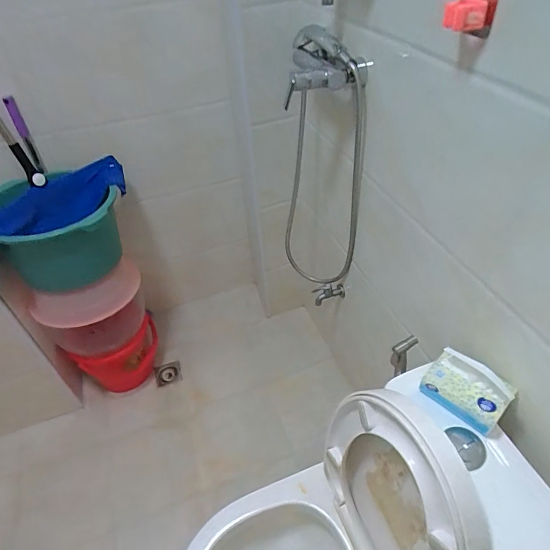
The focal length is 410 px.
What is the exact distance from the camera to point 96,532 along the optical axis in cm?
143.2

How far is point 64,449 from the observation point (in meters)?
1.691

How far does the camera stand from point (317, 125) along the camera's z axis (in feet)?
3.802

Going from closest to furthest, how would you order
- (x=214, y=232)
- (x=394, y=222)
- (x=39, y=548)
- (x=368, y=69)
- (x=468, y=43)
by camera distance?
(x=468, y=43), (x=368, y=69), (x=394, y=222), (x=39, y=548), (x=214, y=232)

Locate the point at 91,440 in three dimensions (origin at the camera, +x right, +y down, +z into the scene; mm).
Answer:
(-775, 698, 1712)

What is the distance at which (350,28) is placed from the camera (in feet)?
2.982

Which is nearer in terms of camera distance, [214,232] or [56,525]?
[56,525]

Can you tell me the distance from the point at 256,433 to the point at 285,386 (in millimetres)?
226

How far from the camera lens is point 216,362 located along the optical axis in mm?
1901

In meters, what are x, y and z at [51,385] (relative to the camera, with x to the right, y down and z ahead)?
(-0.888, 0.439, 1.609)

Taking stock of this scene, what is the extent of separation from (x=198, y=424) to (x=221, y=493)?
0.299m

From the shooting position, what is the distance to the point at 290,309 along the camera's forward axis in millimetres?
2042

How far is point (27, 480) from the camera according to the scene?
1569 mm

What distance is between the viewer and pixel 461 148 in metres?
1.023

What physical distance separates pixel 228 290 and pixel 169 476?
900 mm

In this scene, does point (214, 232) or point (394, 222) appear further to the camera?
point (214, 232)

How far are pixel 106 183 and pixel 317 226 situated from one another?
808 millimetres

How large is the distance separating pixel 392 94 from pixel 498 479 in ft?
2.701

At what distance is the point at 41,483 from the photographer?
156.5 cm

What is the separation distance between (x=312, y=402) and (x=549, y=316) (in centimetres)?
107.8

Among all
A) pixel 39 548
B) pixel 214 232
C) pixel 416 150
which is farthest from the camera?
pixel 214 232

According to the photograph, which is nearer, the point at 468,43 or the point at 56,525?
the point at 468,43

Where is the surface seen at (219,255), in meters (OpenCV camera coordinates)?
(-0.271, -0.096, 1.980)
